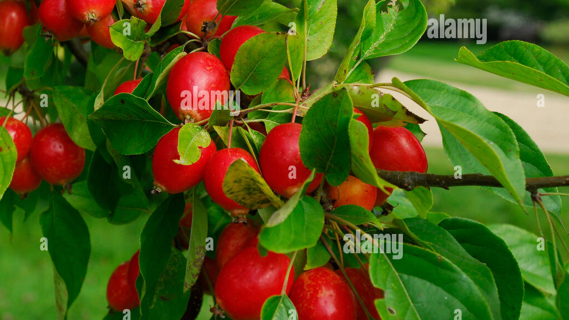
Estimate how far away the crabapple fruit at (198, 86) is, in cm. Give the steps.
Endpoints: (198, 51), (198, 122)
Physical size ≈ 3.0 cm
Size in the image = 122 - 51 = 71 px
Focal length ≈ 820 px
Distance = focal length × physical size / size in the image = 820 × 3.0 / 71 = 34.6 cm
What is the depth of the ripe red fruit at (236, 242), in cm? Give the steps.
Endpoints: (217, 264), (257, 229)
Physical size ≈ 2.3 cm
Size in the image = √((257 - 217)² + (264 - 229)²) = 53 px
Distance = focal length × physical size / size in the image = 820 × 2.3 / 53 = 35.6 cm
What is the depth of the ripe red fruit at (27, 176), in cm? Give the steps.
Endpoints: (17, 162), (33, 191)
Physical size ≈ 1.7 cm
Size in the image = √((33 - 17)² + (191 - 162)²) = 33 px
Distance = focal length × physical size / size in the image = 820 × 1.7 / 33 = 42.2 cm
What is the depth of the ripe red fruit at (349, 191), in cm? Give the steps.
Endpoints: (327, 190), (377, 194)
Physical size ≈ 2.1 cm
Size in the image = √((377 - 327)² + (194 - 190)²) = 50 px
Distance = focal length × physical size / size in the image = 820 × 2.1 / 50 = 34.4 cm
